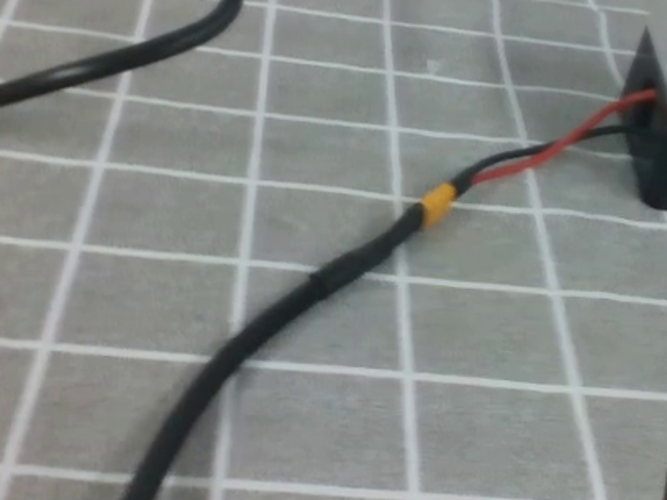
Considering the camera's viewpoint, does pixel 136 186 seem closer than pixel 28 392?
No

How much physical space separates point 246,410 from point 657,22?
0.211 meters

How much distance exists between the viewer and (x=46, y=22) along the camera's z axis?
0.382 m

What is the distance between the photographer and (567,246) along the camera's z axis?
1.059ft

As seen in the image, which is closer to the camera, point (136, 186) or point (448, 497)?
point (448, 497)

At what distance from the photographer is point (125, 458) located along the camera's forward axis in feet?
0.792

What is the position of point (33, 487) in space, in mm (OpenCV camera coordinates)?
(-69, 55, 233)

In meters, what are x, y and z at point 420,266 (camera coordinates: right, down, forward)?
(0.027, 0.005, 0.306)

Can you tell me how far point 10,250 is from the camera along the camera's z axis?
289 millimetres

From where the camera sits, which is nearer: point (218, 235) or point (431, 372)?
point (431, 372)

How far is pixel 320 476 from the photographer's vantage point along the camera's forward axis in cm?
24.4

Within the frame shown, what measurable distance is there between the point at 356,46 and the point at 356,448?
19.7 cm

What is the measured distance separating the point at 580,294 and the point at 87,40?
0.204 metres

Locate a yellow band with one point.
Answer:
(436, 205)

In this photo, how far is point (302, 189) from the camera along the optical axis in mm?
327

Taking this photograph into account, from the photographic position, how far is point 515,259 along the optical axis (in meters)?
0.315

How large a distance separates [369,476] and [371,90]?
17.5cm

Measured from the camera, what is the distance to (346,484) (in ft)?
0.798
